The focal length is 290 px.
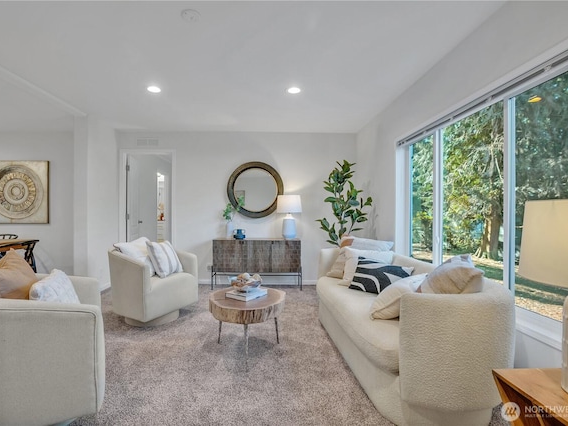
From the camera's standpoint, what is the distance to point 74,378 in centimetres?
130

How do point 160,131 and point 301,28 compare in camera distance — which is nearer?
point 301,28

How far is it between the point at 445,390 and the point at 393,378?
252mm

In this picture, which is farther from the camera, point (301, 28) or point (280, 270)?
point (280, 270)

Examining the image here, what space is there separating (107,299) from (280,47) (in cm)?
358

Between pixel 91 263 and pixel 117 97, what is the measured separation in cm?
218

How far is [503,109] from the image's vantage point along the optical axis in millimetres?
2063

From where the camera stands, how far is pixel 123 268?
2.69 m

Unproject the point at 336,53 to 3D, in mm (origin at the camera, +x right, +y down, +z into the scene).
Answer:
(427, -1312, 2379)

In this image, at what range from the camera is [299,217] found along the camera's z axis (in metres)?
4.68

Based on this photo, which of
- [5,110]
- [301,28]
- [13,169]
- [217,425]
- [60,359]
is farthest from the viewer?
[13,169]

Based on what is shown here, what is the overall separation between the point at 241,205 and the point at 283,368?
9.43ft

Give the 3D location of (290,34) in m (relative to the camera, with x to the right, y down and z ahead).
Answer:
(0.04, -1.32, 2.12)

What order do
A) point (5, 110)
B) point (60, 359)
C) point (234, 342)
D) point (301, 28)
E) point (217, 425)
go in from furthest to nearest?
1. point (5, 110)
2. point (234, 342)
3. point (301, 28)
4. point (217, 425)
5. point (60, 359)

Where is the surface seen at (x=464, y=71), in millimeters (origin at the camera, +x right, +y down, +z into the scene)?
(1381, -1087, 2261)

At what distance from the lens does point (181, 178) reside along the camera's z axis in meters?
4.57

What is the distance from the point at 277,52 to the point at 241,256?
277 centimetres

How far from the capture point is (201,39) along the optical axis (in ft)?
7.07

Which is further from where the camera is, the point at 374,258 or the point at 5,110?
the point at 5,110

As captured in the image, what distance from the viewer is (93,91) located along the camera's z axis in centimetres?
304

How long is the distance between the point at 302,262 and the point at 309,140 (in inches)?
78.3

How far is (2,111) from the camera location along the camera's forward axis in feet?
12.0

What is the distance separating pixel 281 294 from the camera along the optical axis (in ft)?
8.22
